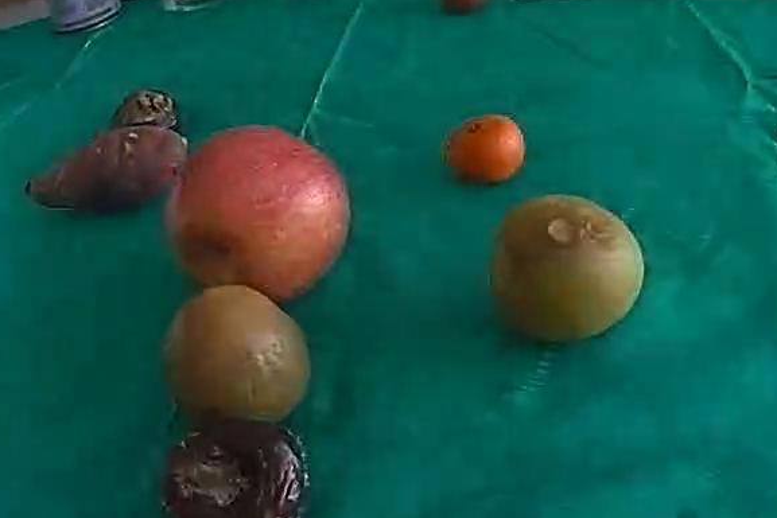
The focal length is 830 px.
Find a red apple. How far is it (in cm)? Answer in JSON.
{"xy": [255, 205], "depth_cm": 29.3}
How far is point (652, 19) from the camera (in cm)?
51.5
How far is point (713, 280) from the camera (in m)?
0.316
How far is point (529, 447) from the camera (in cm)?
26.1
